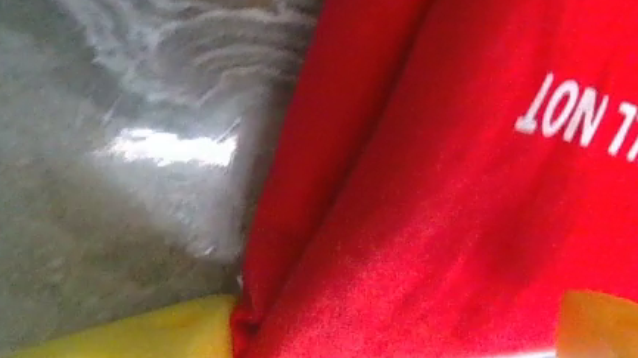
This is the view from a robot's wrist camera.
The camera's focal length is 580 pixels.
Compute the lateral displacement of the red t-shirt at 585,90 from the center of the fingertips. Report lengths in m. right by 0.03 meters
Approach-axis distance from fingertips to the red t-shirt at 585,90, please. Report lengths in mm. 8 millimeters
